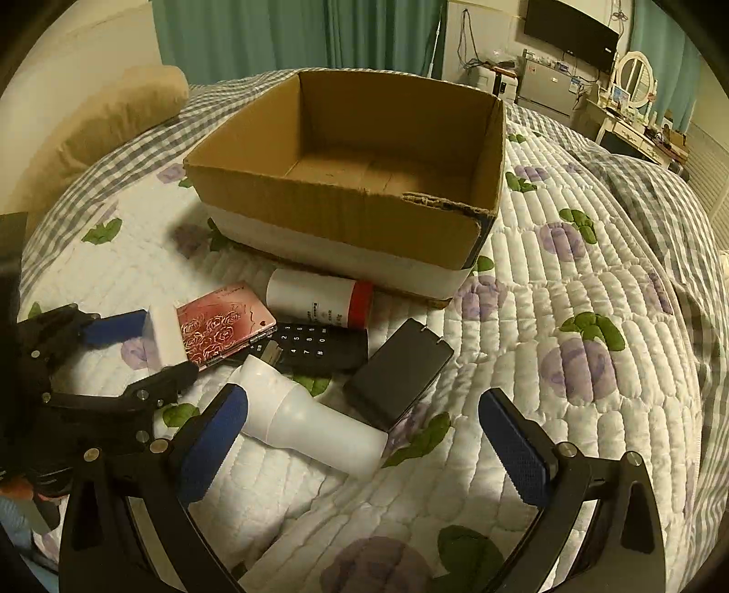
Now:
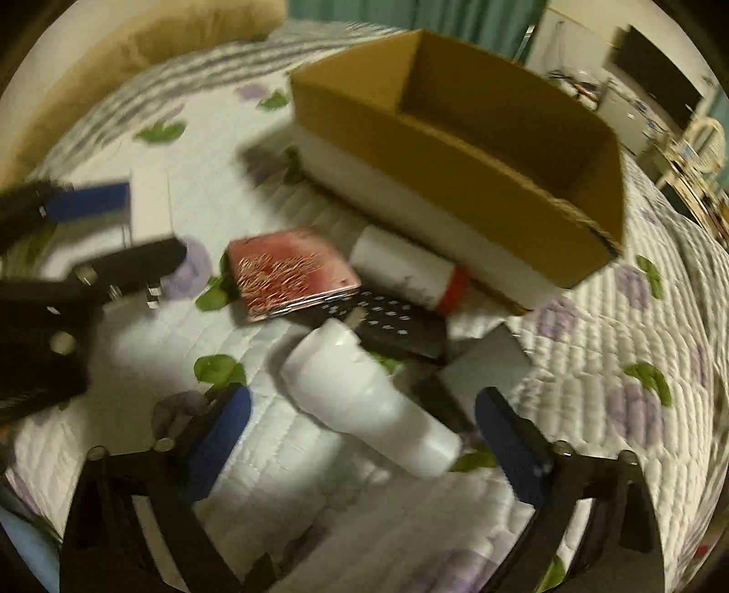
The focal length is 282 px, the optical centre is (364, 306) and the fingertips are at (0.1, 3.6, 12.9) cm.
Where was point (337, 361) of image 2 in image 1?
[258, 390]
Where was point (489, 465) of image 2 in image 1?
[414, 456]
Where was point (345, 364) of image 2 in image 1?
[264, 391]
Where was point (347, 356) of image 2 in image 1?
[264, 382]
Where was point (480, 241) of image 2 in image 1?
[369, 255]
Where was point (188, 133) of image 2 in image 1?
[125, 225]
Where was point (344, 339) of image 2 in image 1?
[261, 371]
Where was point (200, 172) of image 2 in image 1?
[141, 258]
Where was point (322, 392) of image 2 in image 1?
[254, 418]
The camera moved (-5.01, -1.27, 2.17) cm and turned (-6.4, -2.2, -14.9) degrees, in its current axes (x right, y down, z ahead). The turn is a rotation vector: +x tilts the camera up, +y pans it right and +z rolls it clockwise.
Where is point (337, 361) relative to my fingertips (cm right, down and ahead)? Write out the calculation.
In image 1: (258, 390)
Lens distortion: too large to triangulate
Estimated depth ~ 13.1 cm
Right of the camera = (x - centre x) * depth / focal length = (337 - 364) * 13.1 / 282 = -1.3 cm
Down from the camera = (y - centre y) * depth / focal length = (361 - 306) * 13.1 / 282 = 2.6 cm
Offset = (right, down, depth) - fingertips = (-1.3, 2.6, 13.1) - (0.1, 3.6, 12.9) = (-1.4, -1.0, 0.2) cm
Would the fingertips close on that exact spot? maybe
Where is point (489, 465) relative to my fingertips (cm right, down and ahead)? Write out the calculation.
In image 1: (414, 456)
Lens distortion: too large to triangulate
Estimated depth ~ 11.7 cm
Right of the camera ~ 6.4 cm
Down from the camera ~ 8.1 cm
Offset = (right, down, depth) - fingertips = (6.4, 8.1, 11.7) - (0.1, 3.6, 12.9) = (6.3, 4.5, -1.2) cm
Would the fingertips close on that exact spot? no
